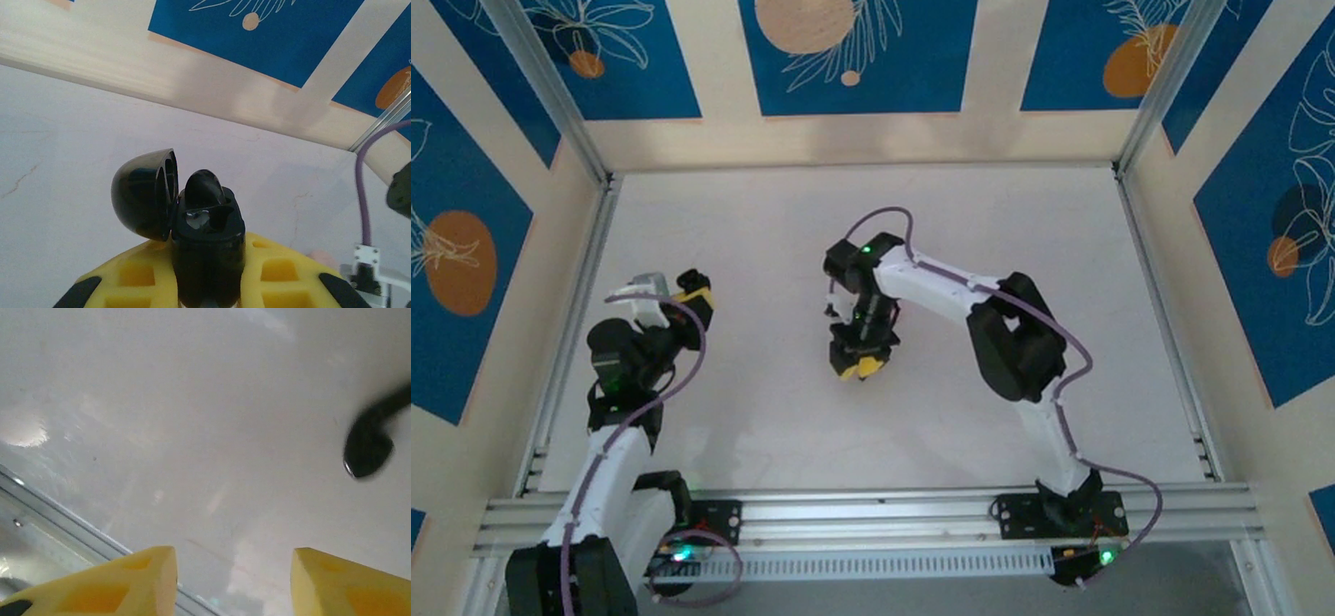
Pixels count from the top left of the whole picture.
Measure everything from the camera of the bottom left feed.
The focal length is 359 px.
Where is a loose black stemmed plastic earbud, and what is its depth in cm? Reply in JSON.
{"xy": [371, 440], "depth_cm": 10.4}
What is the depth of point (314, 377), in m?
0.107
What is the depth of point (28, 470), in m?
0.247
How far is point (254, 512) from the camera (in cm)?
16.4
